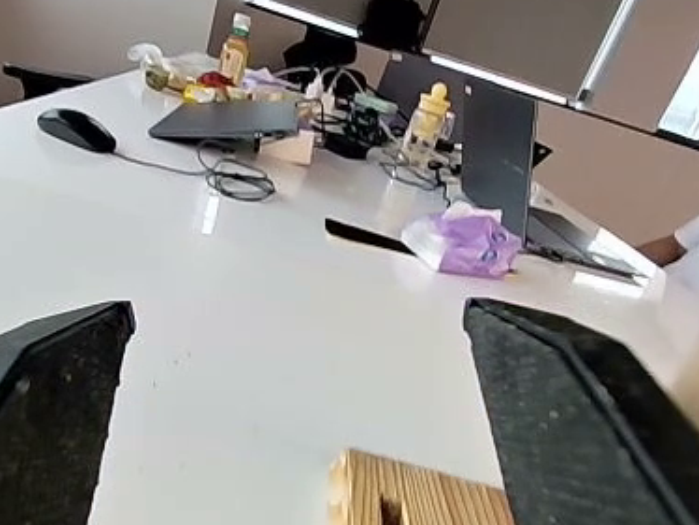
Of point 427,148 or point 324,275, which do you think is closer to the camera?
point 324,275

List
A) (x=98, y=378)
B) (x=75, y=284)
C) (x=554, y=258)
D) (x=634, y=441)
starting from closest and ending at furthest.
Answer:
(x=634, y=441), (x=98, y=378), (x=75, y=284), (x=554, y=258)

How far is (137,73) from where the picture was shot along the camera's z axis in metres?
1.277

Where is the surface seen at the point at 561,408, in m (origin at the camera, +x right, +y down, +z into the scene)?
(0.026, 0.018, 0.072)

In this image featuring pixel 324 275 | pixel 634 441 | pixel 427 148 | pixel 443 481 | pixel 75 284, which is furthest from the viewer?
pixel 427 148

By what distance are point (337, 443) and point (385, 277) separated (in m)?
0.315

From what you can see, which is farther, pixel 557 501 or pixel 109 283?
pixel 109 283

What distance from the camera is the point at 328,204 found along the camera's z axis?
2.748ft

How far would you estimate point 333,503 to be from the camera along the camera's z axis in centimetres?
30.0

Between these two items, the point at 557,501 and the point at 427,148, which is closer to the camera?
the point at 557,501

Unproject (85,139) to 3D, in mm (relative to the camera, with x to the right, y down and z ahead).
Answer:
(-337, -158, 695)

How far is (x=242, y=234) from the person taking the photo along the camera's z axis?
0.613 meters

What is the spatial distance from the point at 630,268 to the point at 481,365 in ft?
3.456

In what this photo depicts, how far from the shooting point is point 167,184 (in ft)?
2.221

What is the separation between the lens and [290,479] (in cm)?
31.1

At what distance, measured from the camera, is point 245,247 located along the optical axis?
584mm

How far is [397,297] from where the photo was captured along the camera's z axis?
0.603 meters

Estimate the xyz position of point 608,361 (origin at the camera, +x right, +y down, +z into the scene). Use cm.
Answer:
(3.1, 1.2, 7.3)

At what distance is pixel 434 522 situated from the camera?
0.292 m

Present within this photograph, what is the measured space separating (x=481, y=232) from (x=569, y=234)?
0.454 metres

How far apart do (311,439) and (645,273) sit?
886mm

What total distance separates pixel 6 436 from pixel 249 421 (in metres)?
0.295

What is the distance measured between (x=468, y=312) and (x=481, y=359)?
10mm
